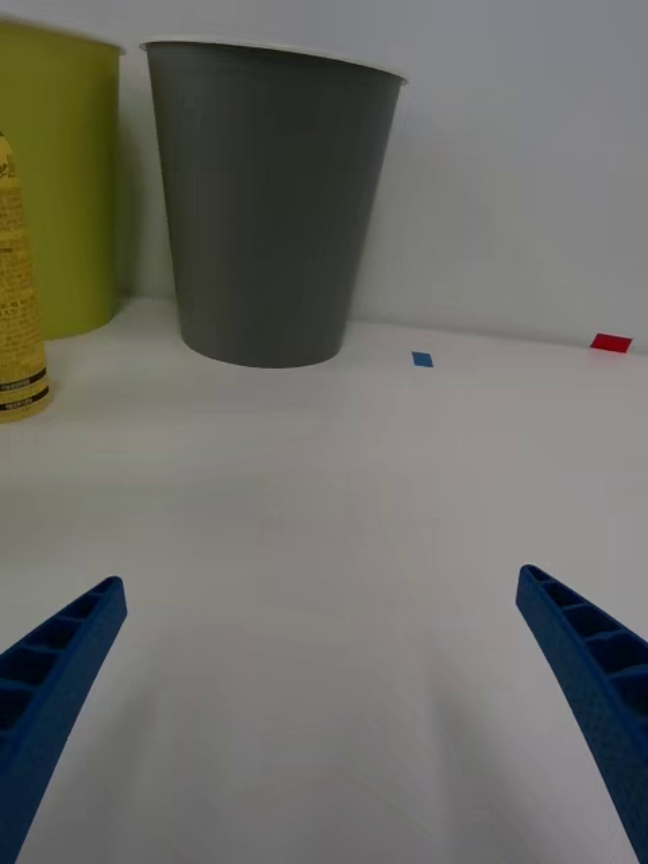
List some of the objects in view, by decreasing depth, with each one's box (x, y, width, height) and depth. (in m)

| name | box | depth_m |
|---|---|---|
| red square sticker | [591, 333, 41, 21] | 0.627 |
| blue square sticker | [412, 351, 21, 16] | 0.525 |
| green bucket | [0, 19, 120, 320] | 0.380 |
| gray bucket | [146, 40, 258, 327] | 0.370 |

